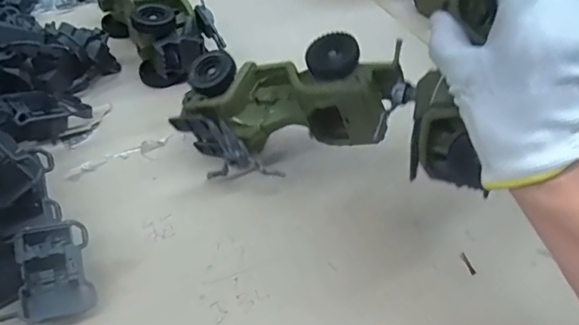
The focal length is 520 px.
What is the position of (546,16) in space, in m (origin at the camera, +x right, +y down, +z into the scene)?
(0.136, -0.078, 0.273)

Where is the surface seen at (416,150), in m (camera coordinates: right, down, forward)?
(0.094, -0.009, 0.381)

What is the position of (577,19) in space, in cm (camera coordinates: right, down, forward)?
(15.4, -7.6, 27.5)

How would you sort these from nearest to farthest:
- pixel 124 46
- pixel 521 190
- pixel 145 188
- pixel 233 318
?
pixel 521 190
pixel 233 318
pixel 145 188
pixel 124 46

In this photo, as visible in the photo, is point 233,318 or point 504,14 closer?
point 504,14

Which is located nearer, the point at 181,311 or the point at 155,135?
the point at 181,311

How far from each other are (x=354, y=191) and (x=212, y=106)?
15.1cm

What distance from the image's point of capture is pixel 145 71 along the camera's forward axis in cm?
57.1

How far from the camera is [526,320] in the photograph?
400 mm

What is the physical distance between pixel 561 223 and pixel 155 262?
29.7cm

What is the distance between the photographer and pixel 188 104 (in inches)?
18.45

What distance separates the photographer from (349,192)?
476mm

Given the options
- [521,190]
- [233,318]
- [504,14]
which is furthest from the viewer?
[233,318]

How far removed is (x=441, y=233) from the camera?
45.5 centimetres

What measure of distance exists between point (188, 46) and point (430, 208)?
299 millimetres

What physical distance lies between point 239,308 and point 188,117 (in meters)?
0.172

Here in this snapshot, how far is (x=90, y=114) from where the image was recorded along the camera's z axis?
51.4 centimetres

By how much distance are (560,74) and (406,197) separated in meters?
0.210

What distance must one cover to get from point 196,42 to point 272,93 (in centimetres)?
13.7

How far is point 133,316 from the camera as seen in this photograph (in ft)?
1.268

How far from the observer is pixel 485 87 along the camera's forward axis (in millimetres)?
300

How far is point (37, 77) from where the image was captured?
0.532 metres

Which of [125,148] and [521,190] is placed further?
[125,148]
